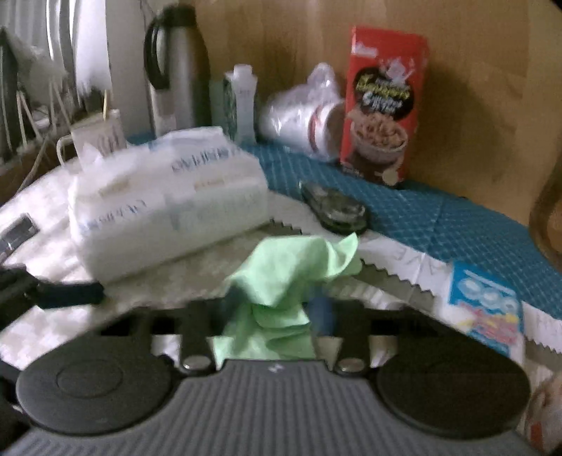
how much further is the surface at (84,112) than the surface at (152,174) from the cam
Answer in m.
0.338
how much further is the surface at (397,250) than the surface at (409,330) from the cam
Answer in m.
0.124
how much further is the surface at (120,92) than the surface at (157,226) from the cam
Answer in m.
0.362
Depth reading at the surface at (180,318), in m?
0.078
